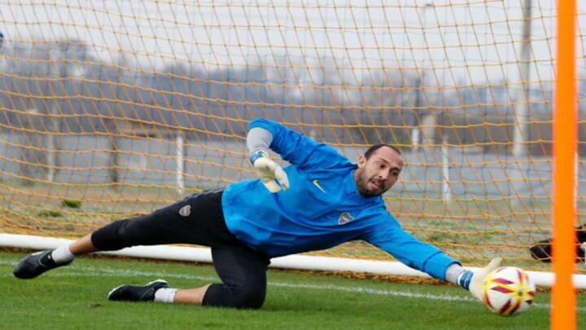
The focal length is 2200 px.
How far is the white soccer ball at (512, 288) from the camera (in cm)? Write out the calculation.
Endpoints: (482, 290), (536, 290)
Actual size ≈ 25.1 cm
Size in the image = 536 - 482 = 54 px
Depth = focal length * actual size / size in the image = 2200 * 25.1 / 54 = 1022.6 cm
